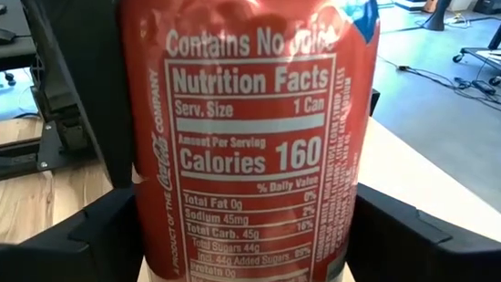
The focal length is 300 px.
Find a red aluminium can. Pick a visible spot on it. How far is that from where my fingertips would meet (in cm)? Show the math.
Where the fingertips would meet: pixel (246, 183), depth ≈ 10.9 cm
Red aluminium can: pixel (251, 40), depth ≈ 5.3 cm
Forward = object depth - fingertip depth = 5.3 - 10.9 = -5.6 cm
Right of the fingertips ≈ -0.5 cm
Down from the fingertips ≈ -3.5 cm
Total distance = √(forward² + right² + down²) = √((-5.6)² + (-0.5)² + (-3.5)²) = 6.6 cm
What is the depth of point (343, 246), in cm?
7.8
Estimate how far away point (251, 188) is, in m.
0.06
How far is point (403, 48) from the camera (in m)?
3.15
